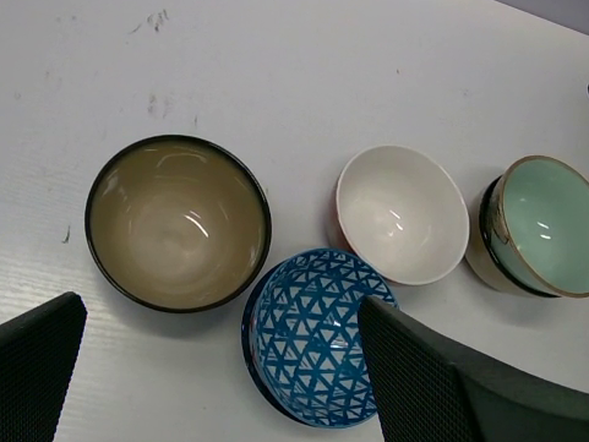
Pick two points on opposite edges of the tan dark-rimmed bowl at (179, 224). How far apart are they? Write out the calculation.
Physical size ≈ 12.2 cm
Opposite edges: (112, 158), (243, 290)
Apparent size = √((243 − 112)² + (290 − 158)²) = 186 px
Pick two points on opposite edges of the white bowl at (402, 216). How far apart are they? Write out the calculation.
Physical size ≈ 11.5 cm
Opposite edges: (341, 171), (462, 256)
Apparent size = √((462 − 341)² + (256 − 171)²) = 148 px
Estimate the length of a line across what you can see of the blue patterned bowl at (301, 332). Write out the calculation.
Physical size ≈ 11.6 cm
Opposite edges: (298, 420), (333, 249)
Apparent size = √((333 − 298)² + (420 − 249)²) = 175 px
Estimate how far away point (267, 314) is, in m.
0.35
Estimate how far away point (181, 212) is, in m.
0.36
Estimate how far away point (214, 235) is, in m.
0.36
